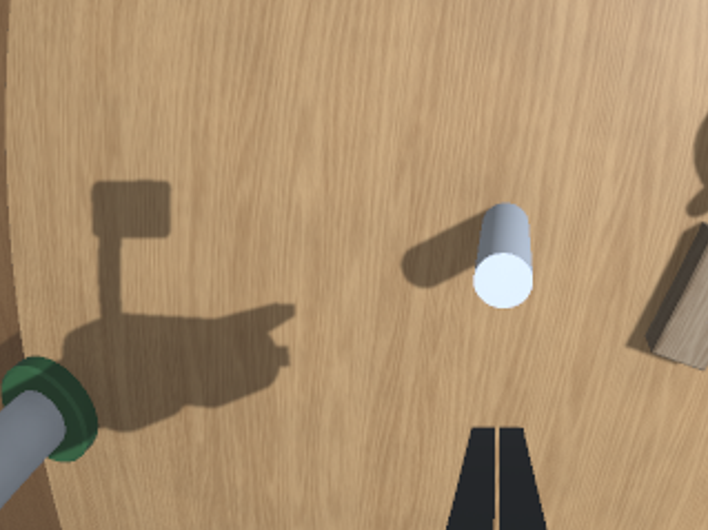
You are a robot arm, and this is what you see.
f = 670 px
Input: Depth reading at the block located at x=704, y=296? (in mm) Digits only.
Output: 340
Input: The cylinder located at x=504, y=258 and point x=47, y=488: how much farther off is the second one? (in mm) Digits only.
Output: 1518
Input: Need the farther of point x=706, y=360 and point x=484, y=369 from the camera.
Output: point x=484, y=369
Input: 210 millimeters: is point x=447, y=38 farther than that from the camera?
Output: Yes
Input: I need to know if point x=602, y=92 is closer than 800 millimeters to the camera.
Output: Yes
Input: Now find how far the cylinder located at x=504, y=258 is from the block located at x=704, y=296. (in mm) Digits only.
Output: 139
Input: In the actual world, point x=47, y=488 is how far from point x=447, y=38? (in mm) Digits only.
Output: 1938
